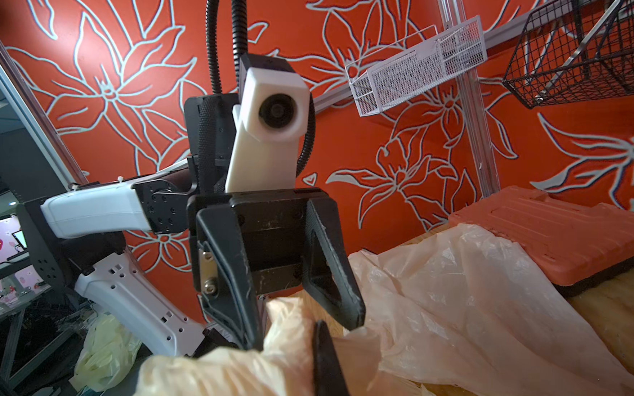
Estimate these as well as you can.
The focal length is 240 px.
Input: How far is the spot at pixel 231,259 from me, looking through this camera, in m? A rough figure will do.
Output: That's 0.13 meters.
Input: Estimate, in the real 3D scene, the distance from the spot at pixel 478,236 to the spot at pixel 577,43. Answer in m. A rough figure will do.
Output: 0.33 meters or so.
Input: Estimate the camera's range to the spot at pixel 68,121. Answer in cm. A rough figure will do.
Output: The camera is 59 centimeters from the spot at pixel 68,121.
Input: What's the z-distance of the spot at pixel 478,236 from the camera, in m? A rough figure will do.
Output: Around 0.45 meters.
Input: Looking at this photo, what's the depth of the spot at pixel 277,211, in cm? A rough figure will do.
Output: Approximately 16 centimeters.
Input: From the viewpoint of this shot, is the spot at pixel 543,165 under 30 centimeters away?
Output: No.
